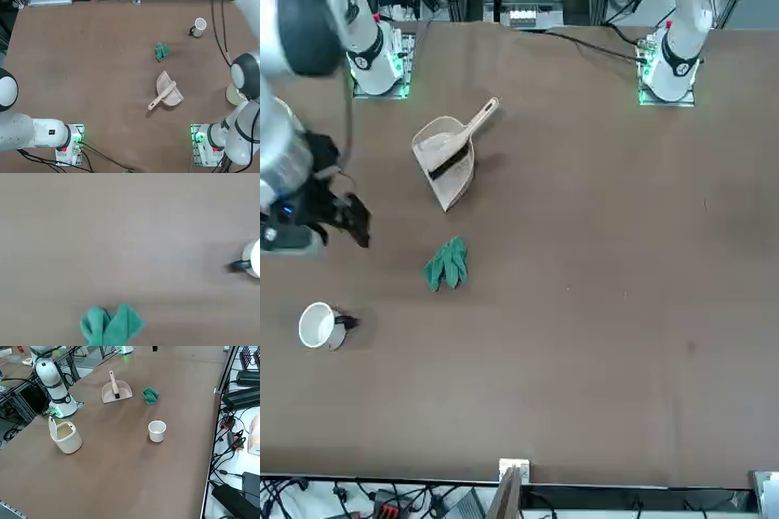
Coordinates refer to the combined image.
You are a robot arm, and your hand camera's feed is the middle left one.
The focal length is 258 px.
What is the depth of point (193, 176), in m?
0.56
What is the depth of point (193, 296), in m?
0.57
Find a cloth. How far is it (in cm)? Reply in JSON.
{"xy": [109, 329], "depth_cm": 54.3}
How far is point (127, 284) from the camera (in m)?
0.57
